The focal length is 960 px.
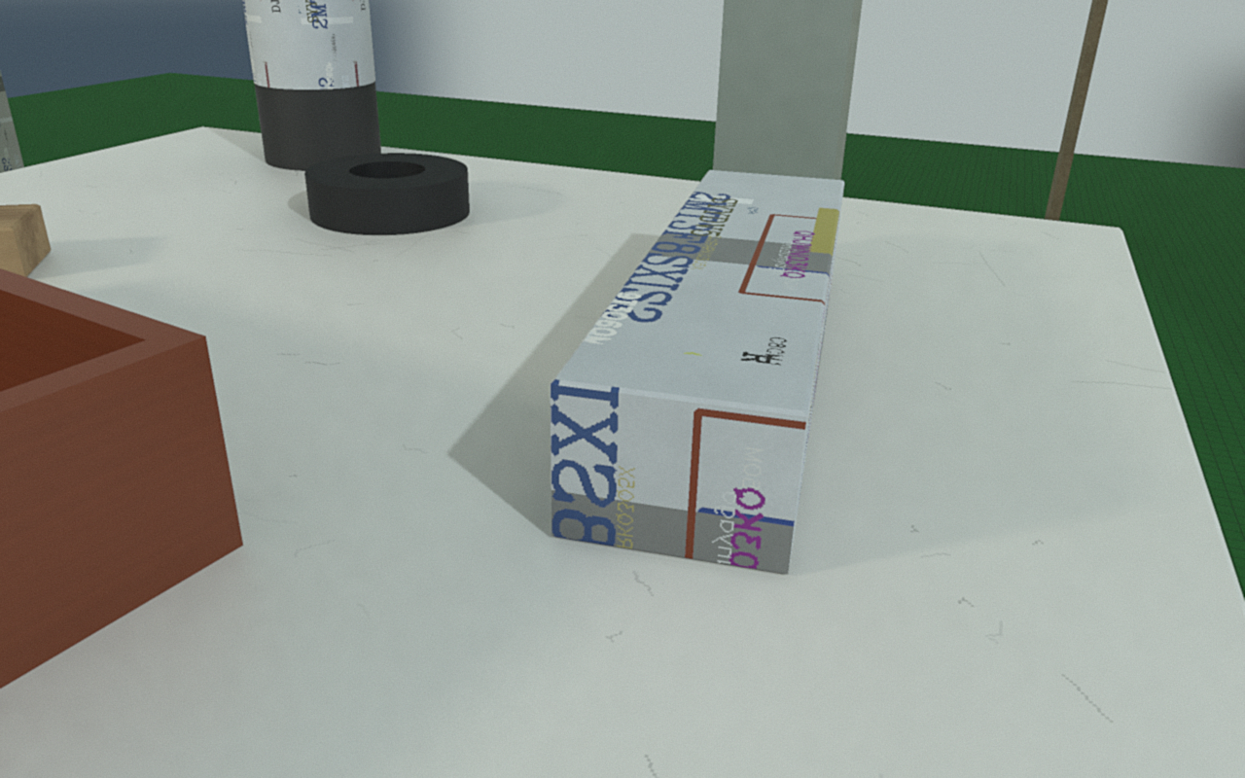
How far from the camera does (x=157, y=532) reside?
0.576 feet

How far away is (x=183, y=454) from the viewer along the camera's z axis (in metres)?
0.176

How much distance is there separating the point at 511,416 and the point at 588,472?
0.207ft

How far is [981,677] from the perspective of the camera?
164 millimetres

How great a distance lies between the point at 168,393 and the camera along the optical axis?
0.559 ft

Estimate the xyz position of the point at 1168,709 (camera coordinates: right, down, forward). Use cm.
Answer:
(9.0, 5.3, 15.8)

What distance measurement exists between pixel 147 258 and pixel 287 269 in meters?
0.056

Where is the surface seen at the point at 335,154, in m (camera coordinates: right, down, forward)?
(-0.146, -0.119, 0.485)

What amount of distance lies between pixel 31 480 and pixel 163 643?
0.036 metres

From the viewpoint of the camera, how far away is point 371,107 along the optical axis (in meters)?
0.494

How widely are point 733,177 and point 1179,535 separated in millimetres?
187

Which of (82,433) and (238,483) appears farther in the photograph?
(238,483)

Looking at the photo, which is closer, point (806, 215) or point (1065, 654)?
point (1065, 654)

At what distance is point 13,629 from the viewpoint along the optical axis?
15.6 cm

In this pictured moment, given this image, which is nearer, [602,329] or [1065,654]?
[1065,654]

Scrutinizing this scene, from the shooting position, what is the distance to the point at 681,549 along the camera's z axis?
0.630 ft

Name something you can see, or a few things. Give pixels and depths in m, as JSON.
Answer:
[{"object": "box", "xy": [702, 380], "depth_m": 0.184}]

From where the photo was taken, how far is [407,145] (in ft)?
13.495
